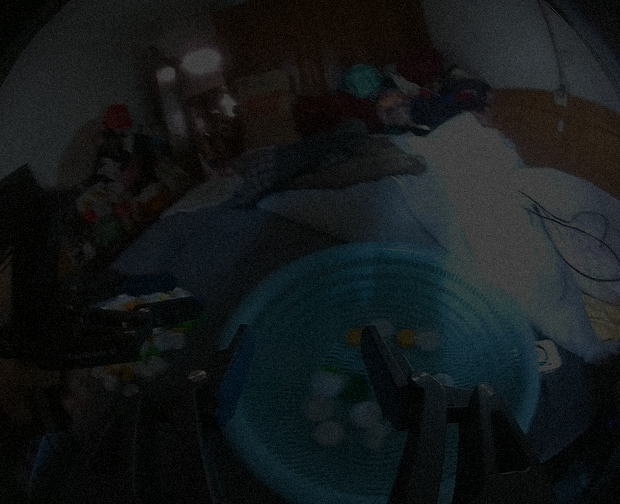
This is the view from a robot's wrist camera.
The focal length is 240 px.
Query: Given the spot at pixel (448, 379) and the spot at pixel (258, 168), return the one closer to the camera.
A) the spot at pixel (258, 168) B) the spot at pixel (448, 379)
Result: B)
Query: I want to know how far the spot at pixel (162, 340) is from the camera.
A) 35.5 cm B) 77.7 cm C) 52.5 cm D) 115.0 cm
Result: A)
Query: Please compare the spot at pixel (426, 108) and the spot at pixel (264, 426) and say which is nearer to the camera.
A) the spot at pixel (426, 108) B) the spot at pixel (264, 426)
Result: B)
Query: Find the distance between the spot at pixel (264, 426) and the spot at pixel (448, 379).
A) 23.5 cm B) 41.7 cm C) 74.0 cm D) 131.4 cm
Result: A)
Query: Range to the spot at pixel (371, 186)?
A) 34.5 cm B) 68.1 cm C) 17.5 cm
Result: B)
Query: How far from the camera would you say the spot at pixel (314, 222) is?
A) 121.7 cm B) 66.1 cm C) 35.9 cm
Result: B)
